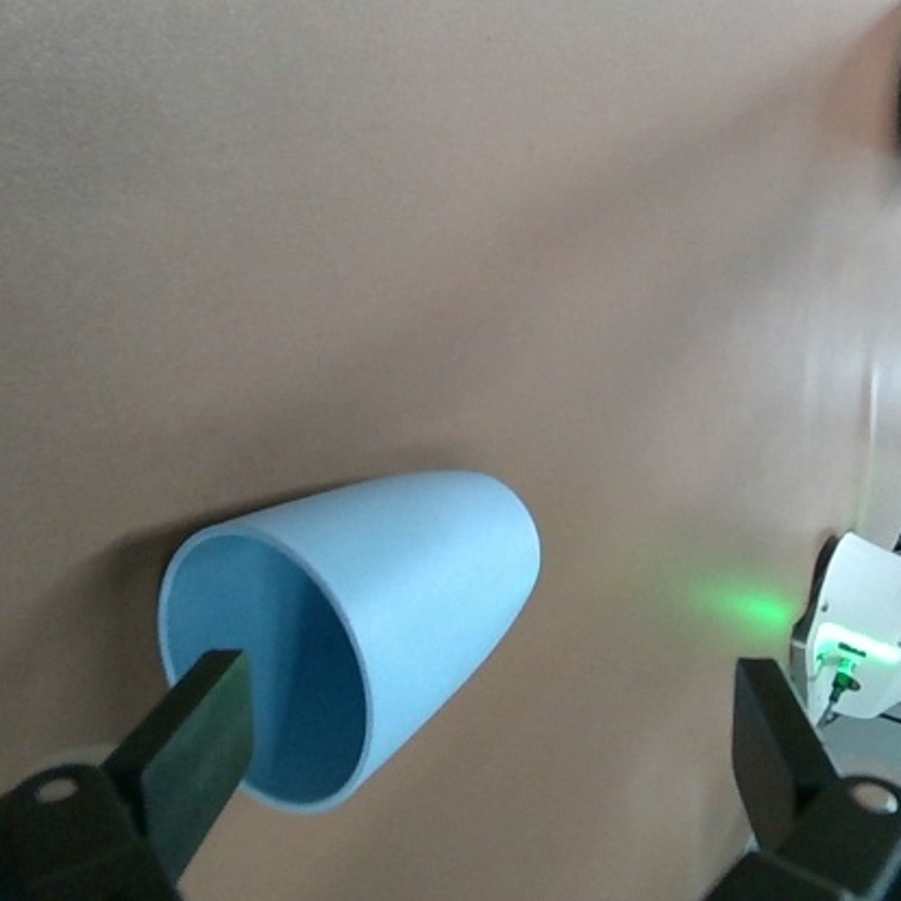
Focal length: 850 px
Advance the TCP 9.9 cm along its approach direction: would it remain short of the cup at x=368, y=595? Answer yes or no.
no
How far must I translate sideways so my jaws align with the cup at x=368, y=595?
3.4 cm to the left
